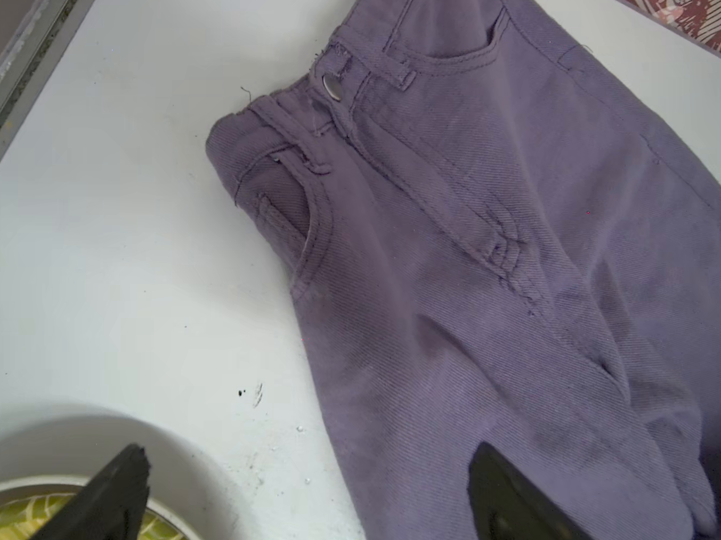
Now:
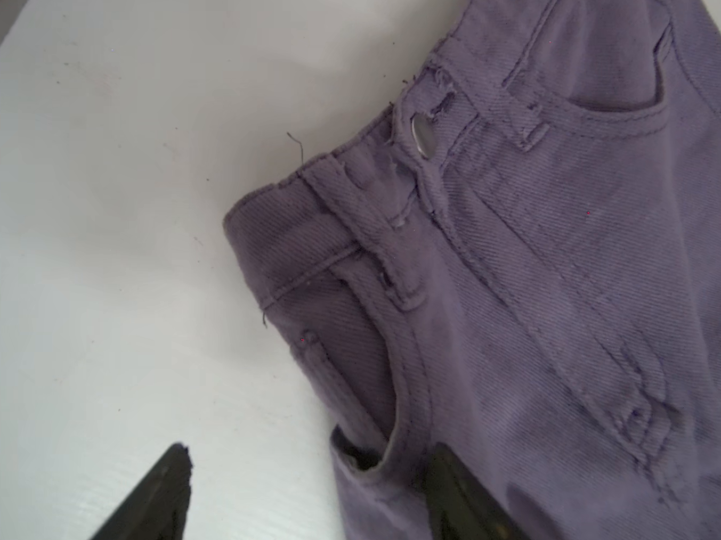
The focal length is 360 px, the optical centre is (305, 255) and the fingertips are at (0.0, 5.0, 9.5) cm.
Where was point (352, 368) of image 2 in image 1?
[285, 206]
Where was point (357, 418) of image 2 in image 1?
[291, 234]
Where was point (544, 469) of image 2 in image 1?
[443, 297]
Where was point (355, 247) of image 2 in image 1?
[285, 144]
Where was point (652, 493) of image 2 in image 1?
[521, 306]
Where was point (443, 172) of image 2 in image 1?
[352, 111]
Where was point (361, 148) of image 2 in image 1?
[289, 94]
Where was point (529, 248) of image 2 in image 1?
[414, 151]
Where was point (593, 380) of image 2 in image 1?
[467, 231]
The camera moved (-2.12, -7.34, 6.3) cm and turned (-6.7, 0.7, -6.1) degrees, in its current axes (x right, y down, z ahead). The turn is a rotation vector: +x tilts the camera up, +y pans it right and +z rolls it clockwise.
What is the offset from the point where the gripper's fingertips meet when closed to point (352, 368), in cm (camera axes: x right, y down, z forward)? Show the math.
In image 1: (285, 206)
Lens distortion: small
Without the rotation = (285, 206) rotated by (6.7, -0.7, 6.1) degrees = (288, 160)
Parallax in y = 160 - 368 = -208 px
Pixels from centre = 160 - 255 = -95 px
Depth = (focal length · move down - pixels from centre · move ahead) / parallax = (360 · (-7.34) - (-95) · 6.3) / (-208) = (-2642.4 - (-598.5)) / (-208) = -2043.9 / (-208) = 9.8 cm
Right of the camera ≈ 1.3 cm
Down from the camera ≈ 2.9 cm
From the fingertips = (right, down, depth) - fingertips = (1.3, 2.9, 9.8) - (0.0, 5.0, 9.5) = (1.3, -2.1, 0.3) cm
Would closing now pinch that exact spot? maybe
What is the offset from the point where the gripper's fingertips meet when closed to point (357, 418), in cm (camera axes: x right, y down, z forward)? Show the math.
In image 1: (291, 234)
Lens distortion: small
Without the rotation = (291, 234) rotated by (6.7, -0.7, 6.1) degrees = (291, 190)
Parallax in y = 190 - 418 = -228 px
Pixels from centre = 190 - 255 = -65 px
Depth = (focal length · move down - pixels from centre · move ahead) / parallax = (360 · (-7.34) - (-65) · 6.3) / (-228) = (-2642.4 - (-409.5)) / (-228) = -2232.9 / (-228) = 9.8 cm
Right of the camera ≈ 1.4 cm
Down from the camera ≈ 4.1 cm
From the fingertips = (right, down, depth) - fingertips = (1.4, 4.1, 9.8) - (0.0, 5.0, 9.5) = (1.4, -0.9, 0.3) cm
Would closing now pinch that exact spot? maybe
